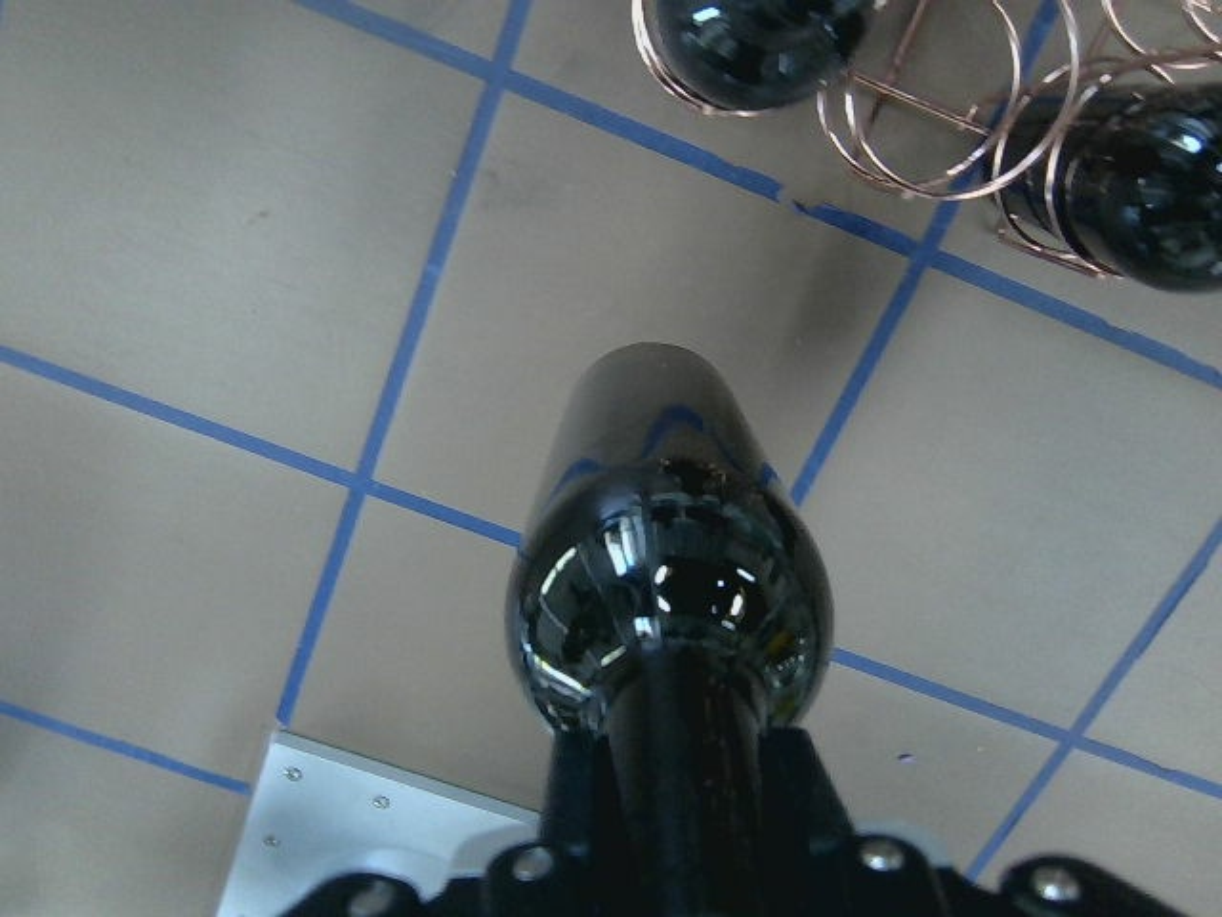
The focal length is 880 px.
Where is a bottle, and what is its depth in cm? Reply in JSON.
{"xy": [1135, 199], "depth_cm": 29.8}
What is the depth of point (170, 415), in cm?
50.6
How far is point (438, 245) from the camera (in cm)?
46.8
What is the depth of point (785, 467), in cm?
50.6
